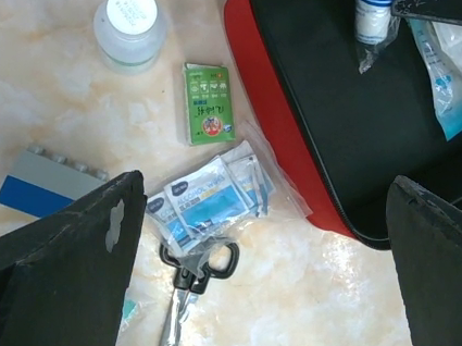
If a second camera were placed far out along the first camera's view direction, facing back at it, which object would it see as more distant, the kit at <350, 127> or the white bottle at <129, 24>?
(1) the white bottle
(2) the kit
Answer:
1
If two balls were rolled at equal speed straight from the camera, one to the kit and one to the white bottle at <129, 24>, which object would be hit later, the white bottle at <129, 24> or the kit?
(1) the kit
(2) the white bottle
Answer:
1
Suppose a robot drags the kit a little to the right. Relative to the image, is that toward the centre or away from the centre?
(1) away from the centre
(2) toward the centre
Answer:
1
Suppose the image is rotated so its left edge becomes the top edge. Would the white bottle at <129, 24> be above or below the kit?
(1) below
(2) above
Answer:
2
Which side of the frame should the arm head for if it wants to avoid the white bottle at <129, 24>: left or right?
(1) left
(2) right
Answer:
2
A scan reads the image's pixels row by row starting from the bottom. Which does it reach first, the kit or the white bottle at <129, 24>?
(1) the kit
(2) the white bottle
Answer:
1
